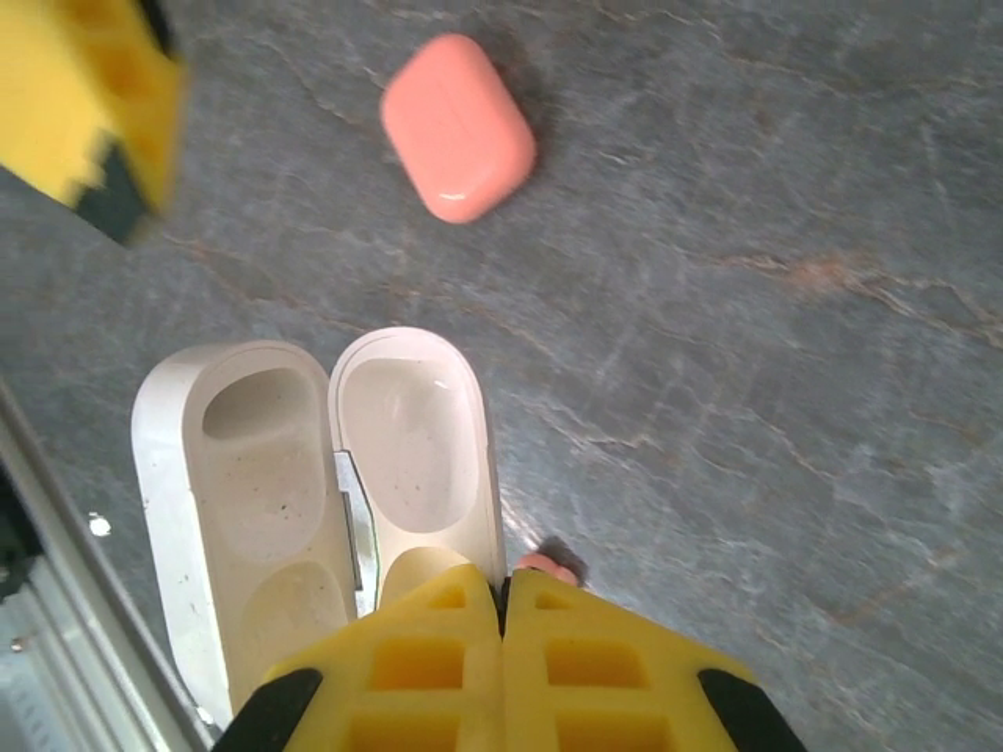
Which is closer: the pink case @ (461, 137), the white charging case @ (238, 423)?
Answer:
the white charging case
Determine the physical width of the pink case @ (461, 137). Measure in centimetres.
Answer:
4.3 centimetres
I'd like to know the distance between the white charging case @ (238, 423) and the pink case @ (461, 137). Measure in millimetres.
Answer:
144 millimetres
